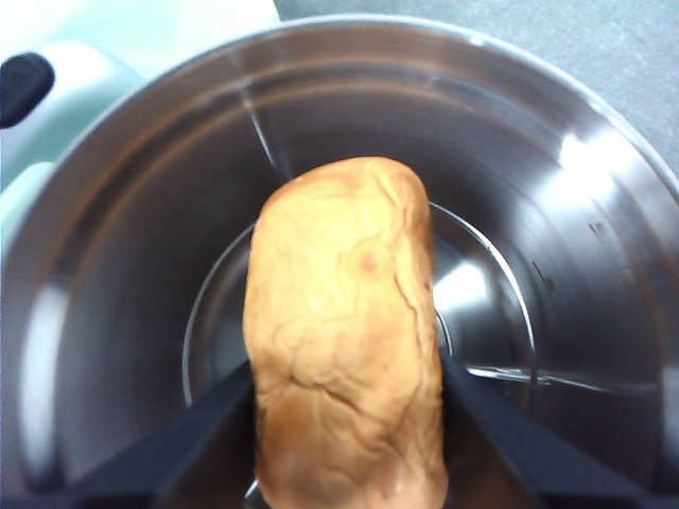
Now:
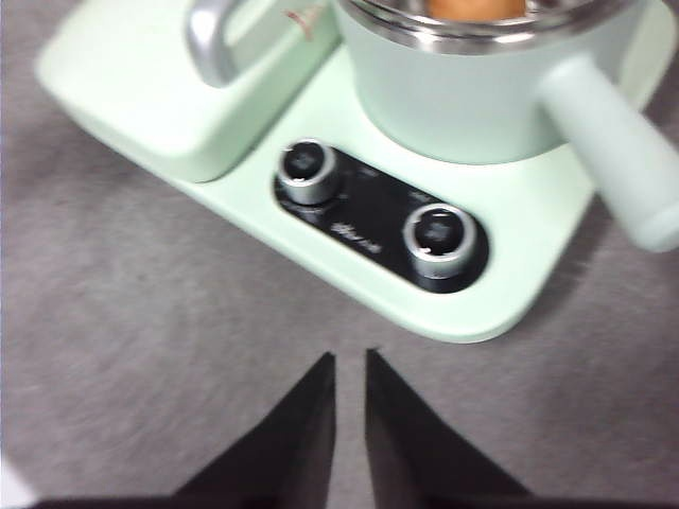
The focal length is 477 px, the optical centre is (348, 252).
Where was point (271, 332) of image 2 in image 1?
out of view
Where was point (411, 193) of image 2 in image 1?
out of view
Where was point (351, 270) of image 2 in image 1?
out of view
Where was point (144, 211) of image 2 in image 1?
out of view
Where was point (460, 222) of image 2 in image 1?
out of view
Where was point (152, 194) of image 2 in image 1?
out of view
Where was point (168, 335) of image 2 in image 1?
out of view
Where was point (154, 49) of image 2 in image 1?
out of view
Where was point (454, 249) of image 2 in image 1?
out of view
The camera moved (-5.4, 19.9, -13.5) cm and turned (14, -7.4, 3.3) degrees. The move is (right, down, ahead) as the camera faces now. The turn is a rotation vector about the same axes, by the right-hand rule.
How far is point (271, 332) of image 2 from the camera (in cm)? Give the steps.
In image 1: out of view, so can't triangulate
Depth by eye ≈ 30.9 cm
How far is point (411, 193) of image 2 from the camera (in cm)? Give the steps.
In image 1: out of view, so can't triangulate
Depth by eye ≈ 26.6 cm
